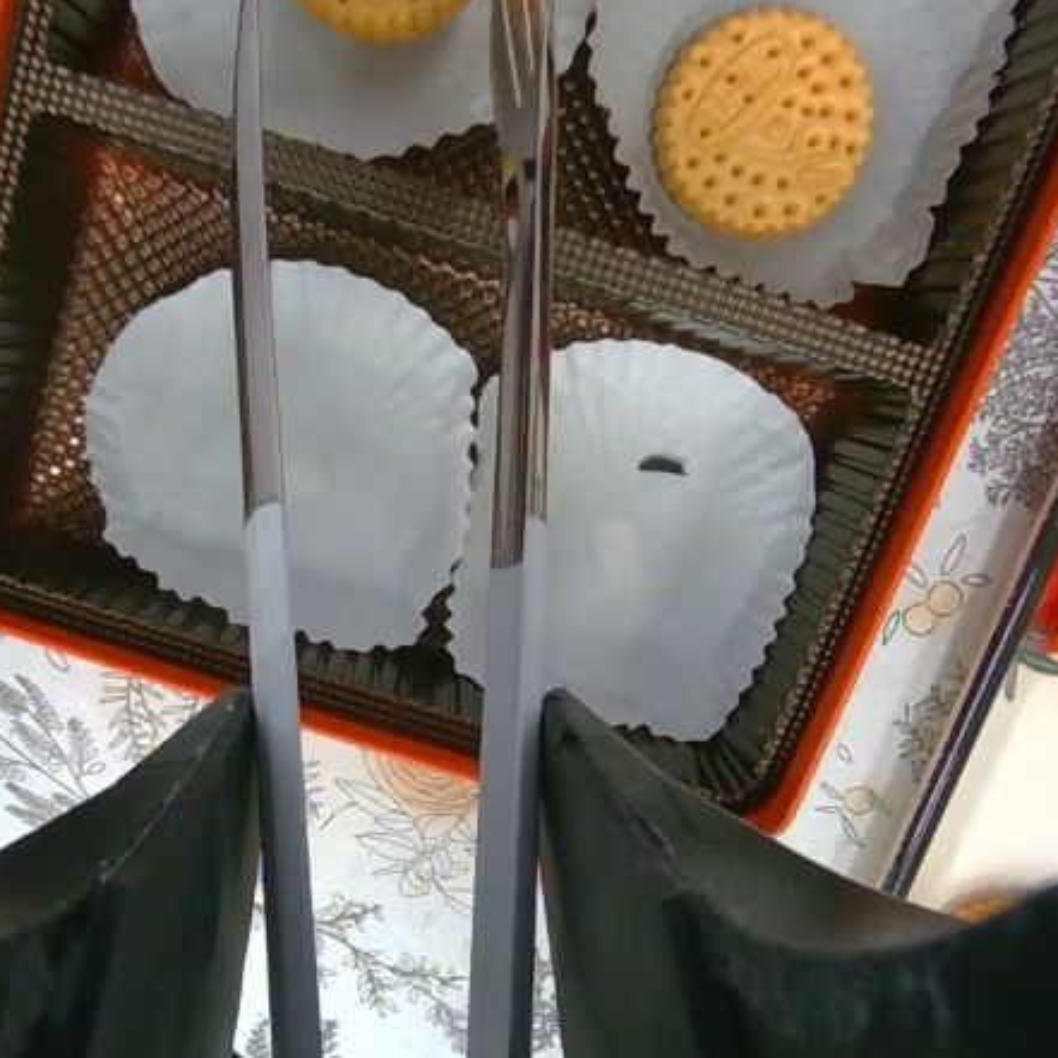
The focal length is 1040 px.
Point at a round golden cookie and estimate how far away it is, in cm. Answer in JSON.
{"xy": [764, 111], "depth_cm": 22.4}
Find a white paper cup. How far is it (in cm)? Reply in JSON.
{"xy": [375, 370], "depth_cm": 24.4}
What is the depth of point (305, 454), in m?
0.25
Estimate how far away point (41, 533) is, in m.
0.26
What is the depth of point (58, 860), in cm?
8.5
